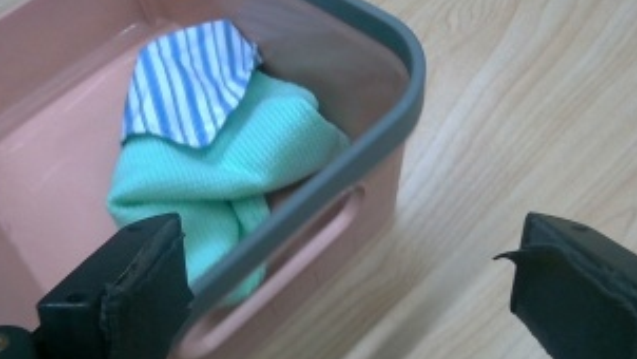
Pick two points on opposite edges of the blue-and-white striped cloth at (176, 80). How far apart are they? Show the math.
Actual size ≈ 5.3 cm
Opposite edges: (133, 75), (246, 88)
Apparent size = √((246 − 133)² + (88 − 75)²) = 114 px
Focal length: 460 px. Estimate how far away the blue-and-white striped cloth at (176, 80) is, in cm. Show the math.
Distance = focal length × actual size ÷ apparent size = 460 × 5.3 ÷ 114 = 21.4 cm
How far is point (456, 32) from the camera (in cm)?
29.2
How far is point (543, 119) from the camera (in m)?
0.252
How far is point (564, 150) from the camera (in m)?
0.242
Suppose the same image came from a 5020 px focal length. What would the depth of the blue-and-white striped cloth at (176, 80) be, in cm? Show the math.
Distance = focal length × actual size ÷ apparent size = 5020 × 5.3 ÷ 114 = 233.4 cm
